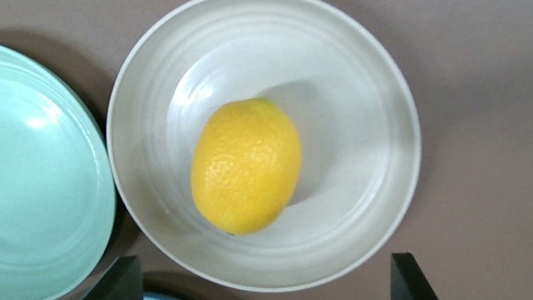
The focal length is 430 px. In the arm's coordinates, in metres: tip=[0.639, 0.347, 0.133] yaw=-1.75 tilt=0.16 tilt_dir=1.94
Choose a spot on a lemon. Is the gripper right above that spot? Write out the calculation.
Lemon: at (246, 159)
Where the gripper would land: (293, 182)
Offset right in the picture ≈ -0.023 m
Offset up in the picture ≈ 0.018 m
Picture right, in the arm's axes = (cos(yaw), sin(yaw)) = (cos(-1.75), sin(-1.75)) = (-0.178, -0.984)
Picture up, in the arm's axes = (-sin(yaw), cos(yaw)) = (0.984, -0.178)
Move = offset right × picture right + offset up × picture up = -0.023 × (-0.178, -0.984) + 0.018 × (0.984, -0.178) = (0.022, 0.019) m
New position = tip + move = (0.639, 0.347) + (0.022, 0.019) = (0.661, 0.366) m
Distance to move = √(0.022² + 0.019²) = 0.029 m
Lined up (within 0.02 m)? 0.029 ≥ 0.02, so no
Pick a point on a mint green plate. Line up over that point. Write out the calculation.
Mint green plate: at (27, 188)
Where the gripper would land: (293, 182)
Offset right in the picture ≈ -0.207 m
Offset up in the picture ≈ -0.031 m
Picture right, in the arm's axes = (cos(yaw), sin(yaw)) = (cos(-1.75), sin(-1.75)) = (-0.178, -0.984)
Picture up, in the arm's axes = (-sin(yaw), cos(yaw)) = (0.984, -0.178)
Move = offset right × picture right + offset up × picture up = -0.207 × (-0.178, -0.984) + (-0.031) × (0.984, -0.178) = (0.006, 0.209) m
New position = tip + move = (0.639, 0.347) + (0.006, 0.209) = (0.645, 0.556) m
Distance to move = √(0.006² + 0.209²) = 0.209 m
Lined up to begin with (within 0.02 m)? 0.209 ≥ 0.02, so no
